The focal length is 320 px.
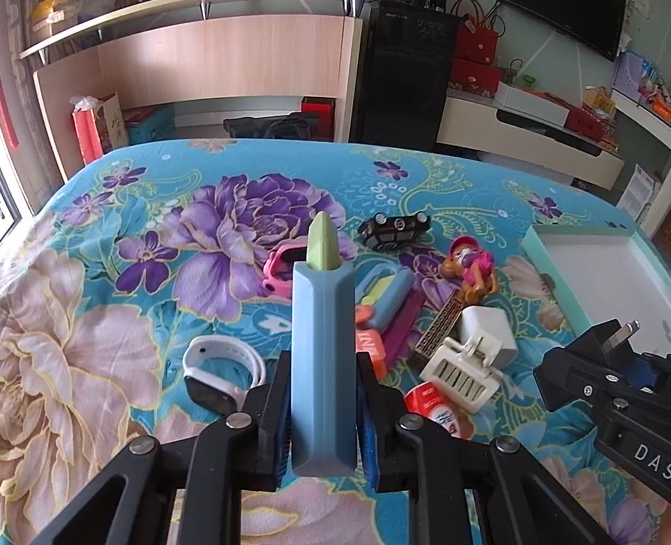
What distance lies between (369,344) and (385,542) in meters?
0.126

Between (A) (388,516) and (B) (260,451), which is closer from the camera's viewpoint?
(B) (260,451)

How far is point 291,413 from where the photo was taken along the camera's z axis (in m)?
0.080

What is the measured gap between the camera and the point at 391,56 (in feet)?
3.315

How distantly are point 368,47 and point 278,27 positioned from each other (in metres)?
0.389

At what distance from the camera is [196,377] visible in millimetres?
167

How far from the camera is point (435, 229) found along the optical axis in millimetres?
337

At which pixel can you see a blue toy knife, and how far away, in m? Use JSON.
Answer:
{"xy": [323, 356], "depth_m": 0.082}

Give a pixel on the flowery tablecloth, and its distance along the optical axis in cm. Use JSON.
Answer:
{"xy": [71, 356], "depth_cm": 18.1}

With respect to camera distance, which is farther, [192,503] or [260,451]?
[260,451]

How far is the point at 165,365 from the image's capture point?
19.6 centimetres

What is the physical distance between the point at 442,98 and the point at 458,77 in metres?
0.255

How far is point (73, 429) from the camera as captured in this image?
14.7 cm

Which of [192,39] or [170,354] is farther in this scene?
[192,39]

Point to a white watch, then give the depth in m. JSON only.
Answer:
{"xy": [215, 381], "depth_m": 0.166}

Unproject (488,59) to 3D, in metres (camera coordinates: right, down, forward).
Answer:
(0.746, -1.023, 1.159)

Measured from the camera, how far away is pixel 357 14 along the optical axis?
746 mm

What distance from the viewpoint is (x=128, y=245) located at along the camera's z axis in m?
0.261

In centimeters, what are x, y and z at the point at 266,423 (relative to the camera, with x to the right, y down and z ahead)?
(-1.7, 3.9, 7.4)

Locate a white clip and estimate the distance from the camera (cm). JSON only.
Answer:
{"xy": [461, 372], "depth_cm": 19.9}

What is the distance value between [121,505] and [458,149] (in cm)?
168.3
